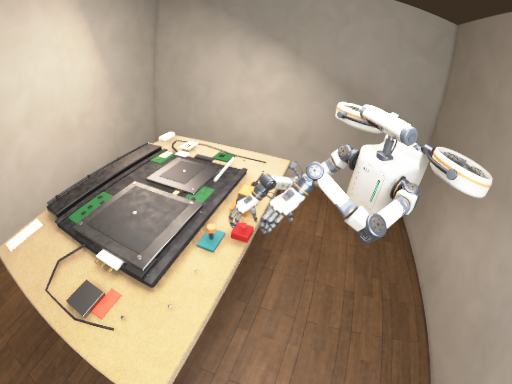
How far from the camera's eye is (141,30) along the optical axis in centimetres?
250.4

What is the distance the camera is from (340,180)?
3.026 metres

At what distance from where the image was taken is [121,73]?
2.523m

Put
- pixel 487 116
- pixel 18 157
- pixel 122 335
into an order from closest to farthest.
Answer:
pixel 122 335
pixel 487 116
pixel 18 157

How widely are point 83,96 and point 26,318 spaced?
2.371 metres

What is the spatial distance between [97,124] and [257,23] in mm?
2344

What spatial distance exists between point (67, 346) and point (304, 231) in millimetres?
2345

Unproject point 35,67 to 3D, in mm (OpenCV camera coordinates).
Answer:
(-2158, -1219, 1355)

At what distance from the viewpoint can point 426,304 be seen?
1.562m

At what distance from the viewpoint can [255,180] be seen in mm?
1641

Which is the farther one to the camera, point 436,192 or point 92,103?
point 92,103

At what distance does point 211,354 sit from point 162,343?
78.5 centimetres

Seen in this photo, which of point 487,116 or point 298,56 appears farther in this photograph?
point 298,56

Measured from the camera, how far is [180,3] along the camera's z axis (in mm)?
2426

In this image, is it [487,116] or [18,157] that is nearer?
[487,116]

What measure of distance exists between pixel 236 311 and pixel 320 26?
9.629ft

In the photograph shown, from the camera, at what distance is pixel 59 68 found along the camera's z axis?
64.43 inches

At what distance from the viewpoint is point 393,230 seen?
8.227 feet

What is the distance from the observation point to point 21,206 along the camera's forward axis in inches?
63.66

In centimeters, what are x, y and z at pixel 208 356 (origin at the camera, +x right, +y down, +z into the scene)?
(-30.0, 104.1, 122.5)

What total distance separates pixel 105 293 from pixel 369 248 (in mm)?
2318

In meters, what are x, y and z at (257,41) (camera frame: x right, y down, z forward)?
(0.018, -1.826, 2.471)

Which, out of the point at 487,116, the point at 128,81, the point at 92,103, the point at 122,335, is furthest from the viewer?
the point at 128,81
